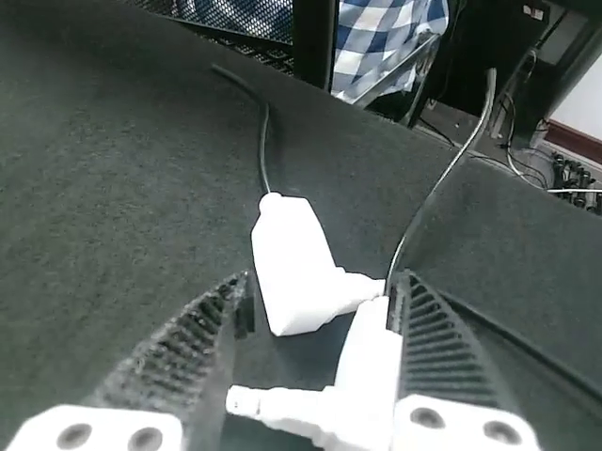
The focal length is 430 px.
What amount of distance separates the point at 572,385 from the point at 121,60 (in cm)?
26.7

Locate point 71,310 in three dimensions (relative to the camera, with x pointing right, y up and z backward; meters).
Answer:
(-0.083, -0.033, -0.158)

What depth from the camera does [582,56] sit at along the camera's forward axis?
1148 mm

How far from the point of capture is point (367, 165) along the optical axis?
0.726ft

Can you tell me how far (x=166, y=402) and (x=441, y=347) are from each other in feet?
0.196

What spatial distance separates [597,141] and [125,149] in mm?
1525

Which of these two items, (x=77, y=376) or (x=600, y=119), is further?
(x=600, y=119)

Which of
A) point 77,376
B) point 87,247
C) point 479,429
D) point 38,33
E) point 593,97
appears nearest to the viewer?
point 479,429

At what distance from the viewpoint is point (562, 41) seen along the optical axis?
1.167 meters

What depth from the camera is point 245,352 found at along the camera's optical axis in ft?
0.528

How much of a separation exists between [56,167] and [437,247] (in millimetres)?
177

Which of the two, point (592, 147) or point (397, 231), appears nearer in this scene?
point (397, 231)

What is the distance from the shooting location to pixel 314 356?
0.164 m

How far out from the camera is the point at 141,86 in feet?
0.753

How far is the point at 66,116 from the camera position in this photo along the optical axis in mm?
211

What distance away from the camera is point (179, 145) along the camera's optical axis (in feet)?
0.687

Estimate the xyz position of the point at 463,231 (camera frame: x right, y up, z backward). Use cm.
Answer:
(8.0, -0.5, -20.6)

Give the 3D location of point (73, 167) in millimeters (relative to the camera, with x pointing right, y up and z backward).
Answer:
(-100, 24, -194)

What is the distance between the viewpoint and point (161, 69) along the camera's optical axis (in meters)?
0.239

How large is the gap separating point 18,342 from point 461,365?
5.71 inches

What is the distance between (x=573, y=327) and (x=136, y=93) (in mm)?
235

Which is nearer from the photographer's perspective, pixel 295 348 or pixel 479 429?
pixel 479 429

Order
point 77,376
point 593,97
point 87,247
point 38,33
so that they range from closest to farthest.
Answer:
point 77,376, point 87,247, point 38,33, point 593,97
